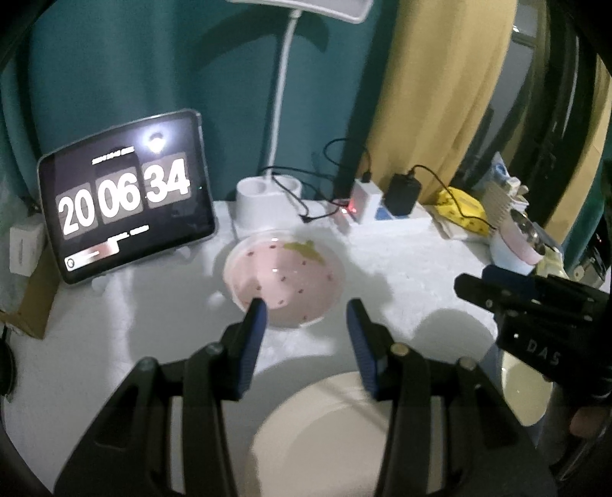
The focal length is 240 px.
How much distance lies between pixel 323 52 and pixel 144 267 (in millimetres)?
373

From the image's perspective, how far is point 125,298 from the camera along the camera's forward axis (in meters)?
0.222

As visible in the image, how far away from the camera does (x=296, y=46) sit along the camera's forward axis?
208mm

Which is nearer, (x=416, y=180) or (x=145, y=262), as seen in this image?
(x=145, y=262)

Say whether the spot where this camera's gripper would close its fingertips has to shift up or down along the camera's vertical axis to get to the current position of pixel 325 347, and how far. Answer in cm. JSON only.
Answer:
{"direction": "down", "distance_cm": 7.2}

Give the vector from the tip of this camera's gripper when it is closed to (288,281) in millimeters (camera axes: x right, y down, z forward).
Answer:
(-19, 7, 153)

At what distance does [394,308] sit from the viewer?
281 millimetres

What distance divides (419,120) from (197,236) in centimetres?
37.6

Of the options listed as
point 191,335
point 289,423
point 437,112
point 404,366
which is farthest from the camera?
point 437,112

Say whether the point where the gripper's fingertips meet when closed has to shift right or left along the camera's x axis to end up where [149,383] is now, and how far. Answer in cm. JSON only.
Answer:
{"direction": "left", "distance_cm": 5.1}

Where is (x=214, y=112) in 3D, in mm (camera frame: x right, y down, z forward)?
(-121, -182, 262)

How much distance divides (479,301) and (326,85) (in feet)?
1.043

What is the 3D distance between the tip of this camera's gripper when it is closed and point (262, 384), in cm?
12.3

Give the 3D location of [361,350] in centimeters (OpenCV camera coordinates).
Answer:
(2.4, 4.3, 8.9)

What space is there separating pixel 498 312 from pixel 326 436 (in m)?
0.177

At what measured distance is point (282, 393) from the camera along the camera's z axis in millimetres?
191

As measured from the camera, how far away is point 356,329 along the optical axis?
9.9 cm

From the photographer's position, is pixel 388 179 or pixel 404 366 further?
pixel 388 179

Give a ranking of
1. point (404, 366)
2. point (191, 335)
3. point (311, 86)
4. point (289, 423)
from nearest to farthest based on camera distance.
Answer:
1. point (404, 366)
2. point (289, 423)
3. point (191, 335)
4. point (311, 86)

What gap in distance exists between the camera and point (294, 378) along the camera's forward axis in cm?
20.4

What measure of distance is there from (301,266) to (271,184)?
123 millimetres

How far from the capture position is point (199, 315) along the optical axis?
0.234 m

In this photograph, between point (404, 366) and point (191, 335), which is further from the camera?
point (191, 335)

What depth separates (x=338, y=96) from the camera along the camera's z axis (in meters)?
0.298

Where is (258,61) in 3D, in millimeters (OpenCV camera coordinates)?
(-55, -224, 213)

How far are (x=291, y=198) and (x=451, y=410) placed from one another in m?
0.303

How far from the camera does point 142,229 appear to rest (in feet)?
0.811
